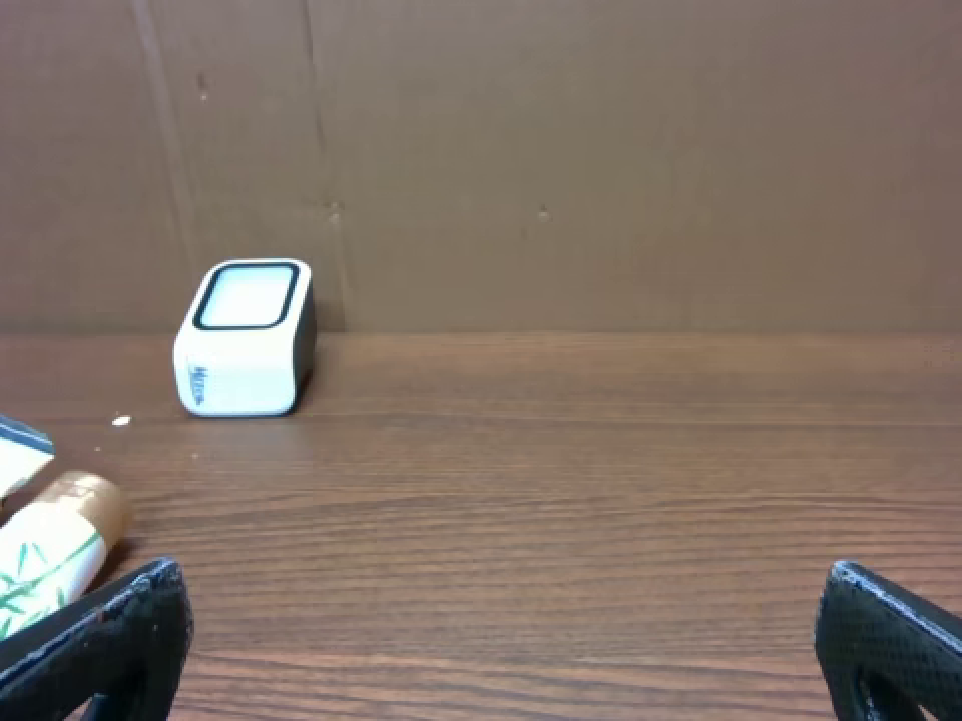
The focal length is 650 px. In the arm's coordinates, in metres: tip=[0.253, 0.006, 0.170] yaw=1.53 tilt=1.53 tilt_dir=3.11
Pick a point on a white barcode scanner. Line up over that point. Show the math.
White barcode scanner: at (249, 331)
Spot straight below the gripper: below the picture
Offset right in the picture ~ -0.196 m
Offset up in the picture ~ 0.377 m
Picture right, in the arm's axes = (cos(yaw), sin(yaw)) = (cos(1.53), sin(1.53)) = (0.041, 0.999)
Picture up, in the arm's axes = (-sin(yaw), cos(yaw)) = (-0.999, 0.041)
Move = offset right * picture right + offset up * picture up = -0.196 * (0.041, 0.999) + 0.377 * (-0.999, 0.041) = (-0.385, -0.180) m
New position = tip + move = (0.253, 0.006) + (-0.385, -0.180) = (-0.132, -0.174) m
Length of the move = sqrt((-0.385)**2 + (-0.180)**2) = 0.425 m
Lined up before the move (within 0.02 m)? 0.425 >= 0.02, so no
